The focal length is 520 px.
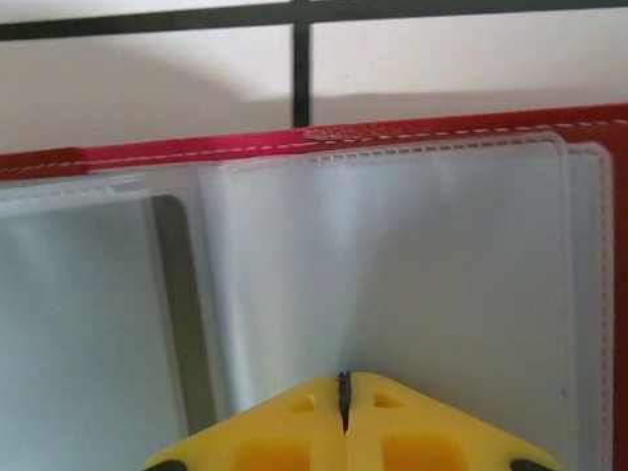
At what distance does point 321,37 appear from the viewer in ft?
0.302

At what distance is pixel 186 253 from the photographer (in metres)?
0.102

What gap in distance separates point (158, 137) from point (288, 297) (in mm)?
44

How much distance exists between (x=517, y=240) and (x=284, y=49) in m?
0.053

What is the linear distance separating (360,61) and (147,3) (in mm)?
46

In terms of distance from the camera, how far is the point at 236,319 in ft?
0.331

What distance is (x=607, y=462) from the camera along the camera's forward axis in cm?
8.4

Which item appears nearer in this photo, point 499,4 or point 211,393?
point 499,4

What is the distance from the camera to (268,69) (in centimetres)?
9.7

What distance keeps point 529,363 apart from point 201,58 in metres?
0.081

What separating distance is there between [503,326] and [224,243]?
5.1 cm

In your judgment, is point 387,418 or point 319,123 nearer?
point 387,418

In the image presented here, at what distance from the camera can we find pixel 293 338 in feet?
0.319

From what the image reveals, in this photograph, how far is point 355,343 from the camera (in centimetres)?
9.4

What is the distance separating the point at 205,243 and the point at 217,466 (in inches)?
1.76

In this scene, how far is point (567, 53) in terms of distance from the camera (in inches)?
3.08

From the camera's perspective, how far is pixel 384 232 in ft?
0.284

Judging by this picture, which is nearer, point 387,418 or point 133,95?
point 387,418

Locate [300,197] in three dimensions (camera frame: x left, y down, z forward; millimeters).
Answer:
(2, -7, 90)

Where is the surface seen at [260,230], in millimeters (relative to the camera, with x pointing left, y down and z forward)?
(10, -1, 94)

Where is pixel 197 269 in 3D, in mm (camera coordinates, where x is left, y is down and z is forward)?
(22, 7, 102)
